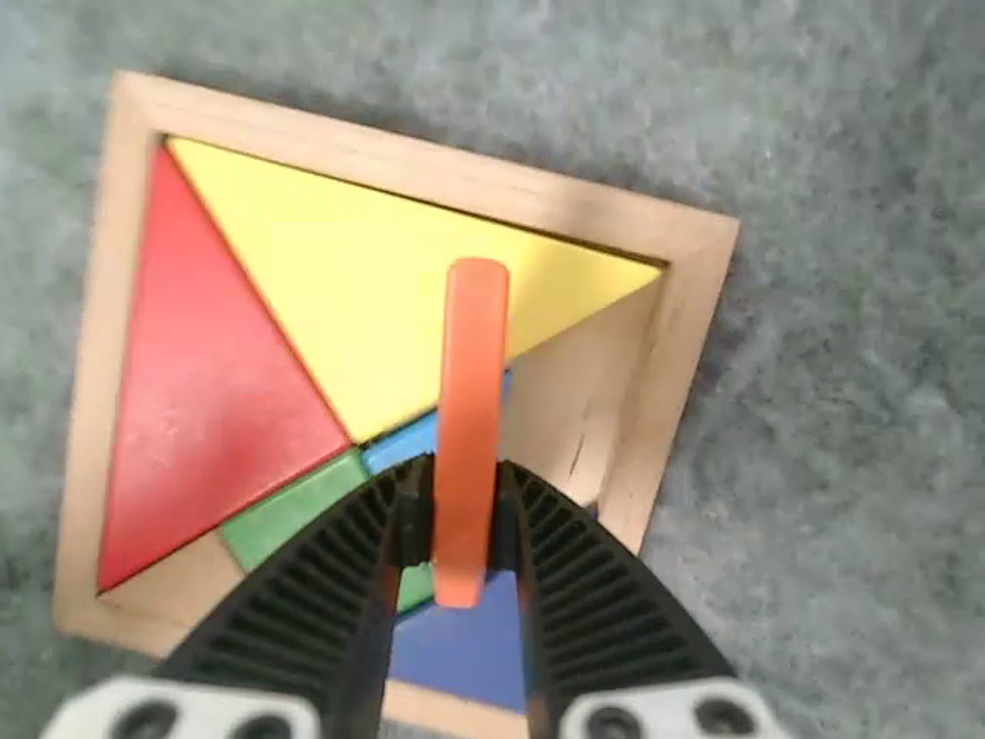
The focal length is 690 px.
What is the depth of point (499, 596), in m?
0.15
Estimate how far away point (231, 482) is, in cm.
15.2
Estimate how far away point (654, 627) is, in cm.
9.0
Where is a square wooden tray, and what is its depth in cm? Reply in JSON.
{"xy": [677, 370], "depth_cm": 13.7}
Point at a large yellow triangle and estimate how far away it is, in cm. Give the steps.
Position in the image: (385, 247)
Edges: (352, 440), (415, 201)
Apparent size = sqrt((415 - 352)^2 + (440 - 201)^2) = 247 px
Physical size ≈ 5.1 cm
Distance = focal length * physical size / apparent size = 690 * 5.1 / 247 = 14.2 cm
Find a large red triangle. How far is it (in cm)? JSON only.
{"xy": [200, 401], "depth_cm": 14.9}
